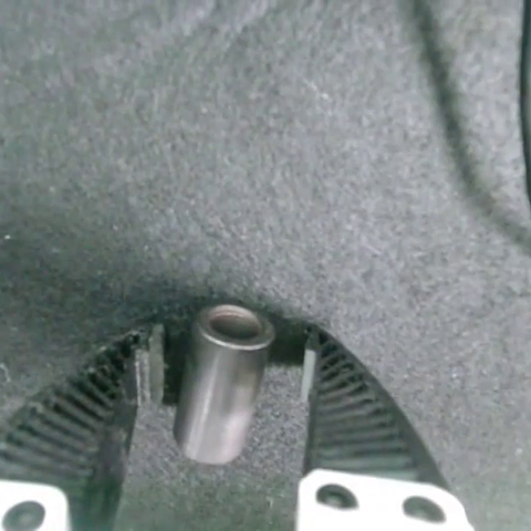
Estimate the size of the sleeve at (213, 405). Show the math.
Actual size ≈ 4.5 cm
Edges: (198, 462), (240, 307)
Size in the image = sqrt((240 - 198)^2 + (462 - 307)^2) = 161 px
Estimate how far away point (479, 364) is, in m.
0.14
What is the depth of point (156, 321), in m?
0.14
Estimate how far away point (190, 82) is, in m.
0.11
